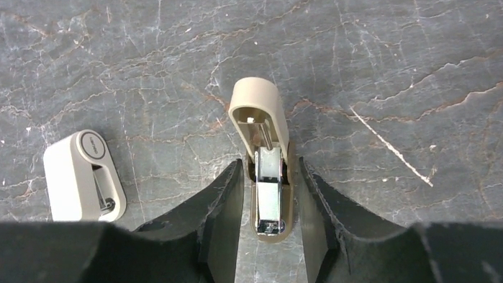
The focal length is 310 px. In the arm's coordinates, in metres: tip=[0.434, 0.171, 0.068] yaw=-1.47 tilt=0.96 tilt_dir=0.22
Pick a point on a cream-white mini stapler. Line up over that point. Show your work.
Cream-white mini stapler: at (87, 199)
Where the gripper would land: (279, 164)
Error right in the picture ≈ -0.122 m
Error up in the picture ≈ -0.023 m
Picture right, in the arm's axes = (cos(yaw), sin(yaw)) = (cos(-1.47), sin(-1.47)) = (0.101, -0.995)
Picture up, in the arm's axes = (-sin(yaw), cos(yaw)) = (0.995, 0.101)
Move = error right · picture right + error up · picture up = -0.122 · (0.101, -0.995) + (-0.023) · (0.995, 0.101) = (-0.035, 0.119) m
New position = tip + move = (0.434, 0.171) + (-0.035, 0.119) = (0.399, 0.290) m
Distance to move = √((-0.035)² + 0.119²) = 0.124 m
Lined up before moving (within 0.02 m)? 0.124 ≥ 0.02, so no
